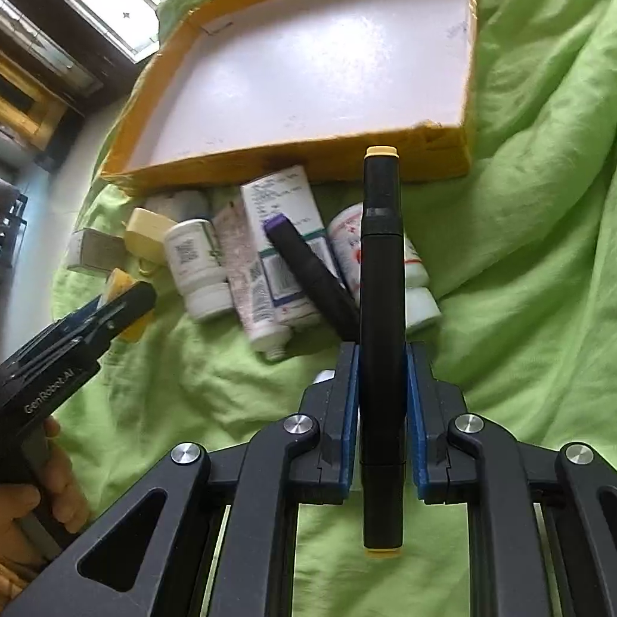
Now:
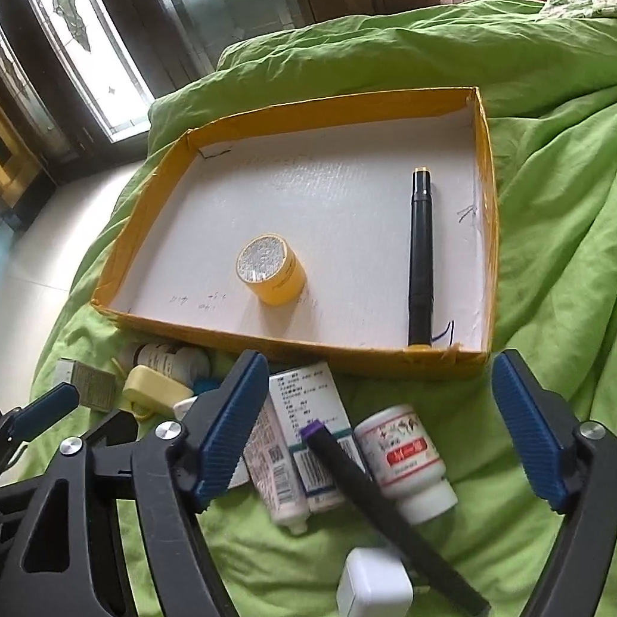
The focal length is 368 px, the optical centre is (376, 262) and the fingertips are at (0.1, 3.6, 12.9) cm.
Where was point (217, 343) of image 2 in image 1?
[210, 174]
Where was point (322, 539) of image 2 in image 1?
[296, 363]
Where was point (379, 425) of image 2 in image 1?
[348, 220]
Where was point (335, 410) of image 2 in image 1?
[308, 211]
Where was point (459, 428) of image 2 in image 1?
[445, 234]
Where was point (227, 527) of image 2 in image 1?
[209, 360]
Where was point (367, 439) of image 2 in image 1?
[338, 238]
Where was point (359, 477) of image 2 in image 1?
[321, 273]
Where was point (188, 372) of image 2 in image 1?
[184, 212]
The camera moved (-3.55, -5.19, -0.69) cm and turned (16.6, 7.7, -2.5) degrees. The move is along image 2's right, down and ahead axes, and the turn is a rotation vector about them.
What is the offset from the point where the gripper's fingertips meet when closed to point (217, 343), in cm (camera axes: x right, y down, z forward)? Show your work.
Same point in image 1: (210, 174)
Lens distortion: too large to triangulate
Depth ≈ 21.3 cm
Right of the camera ≈ -10.0 cm
Down from the camera ≈ 5.1 cm
From the fingertips = (right, down, depth) - fingertips = (-10.0, 5.1, 21.3) - (0.1, 3.6, 12.9) = (-10.1, 1.5, 8.4) cm
Between the fingers? no
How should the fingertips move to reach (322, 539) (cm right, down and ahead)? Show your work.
Same point in image 1: (296, 363)
Lens distortion: too large to triangulate
Depth ≈ 15.2 cm
Right of the camera ≈ -2.8 cm
Down from the camera ≈ 14.6 cm
From the fingertips = (right, down, depth) - fingertips = (-2.8, 14.6, 15.2) - (0.1, 3.6, 12.9) = (-2.9, 11.0, 2.3) cm
Between the fingers? no
